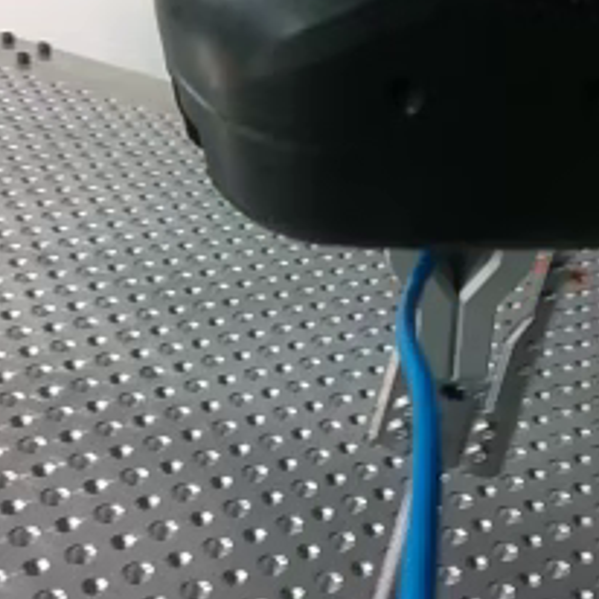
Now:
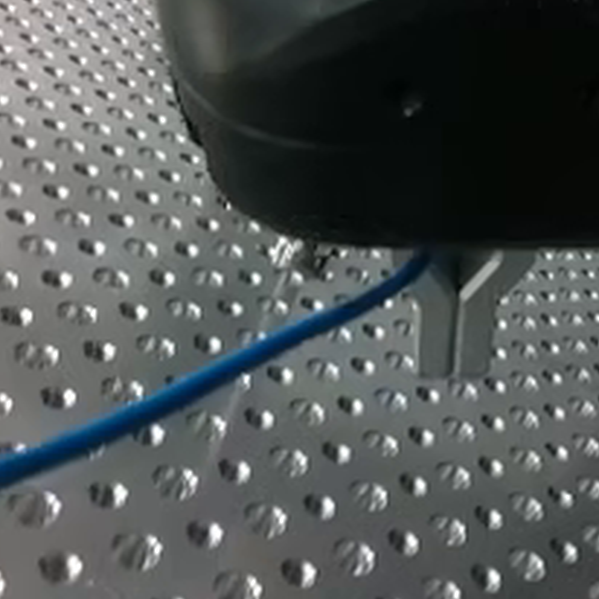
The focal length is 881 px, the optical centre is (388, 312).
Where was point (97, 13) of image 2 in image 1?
[140, 354]
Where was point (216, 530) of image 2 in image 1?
out of view
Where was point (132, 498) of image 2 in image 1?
out of view
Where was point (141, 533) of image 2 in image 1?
out of view
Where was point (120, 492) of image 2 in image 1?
out of view
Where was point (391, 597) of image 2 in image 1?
out of view
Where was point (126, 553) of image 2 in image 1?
out of view
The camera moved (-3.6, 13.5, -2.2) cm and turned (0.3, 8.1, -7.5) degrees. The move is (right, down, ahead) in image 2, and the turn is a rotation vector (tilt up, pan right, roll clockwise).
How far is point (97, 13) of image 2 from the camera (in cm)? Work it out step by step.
In image 1: (140, 354)
Lens distortion: small
Corrected for the turn = (140, 354) rotated by (-0.3, -8.1, 7.5) degrees = (-5, 318)
Shift in y = 318 - 13 = 305 px
Pixels from centre = 318 - 312 = 6 px
Depth = (focal length · move down - pixels from centre · move ahead) / shift = (881 · 13.5 - 6 · (-2.2)) / 305 = (11893.5 - (-13.2)) / 305 = 11906.7 / 305 = 39.0 cm
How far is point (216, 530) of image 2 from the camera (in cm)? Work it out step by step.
In image 1: out of view, so can't triangulate
Depth ≈ 17.4 cm
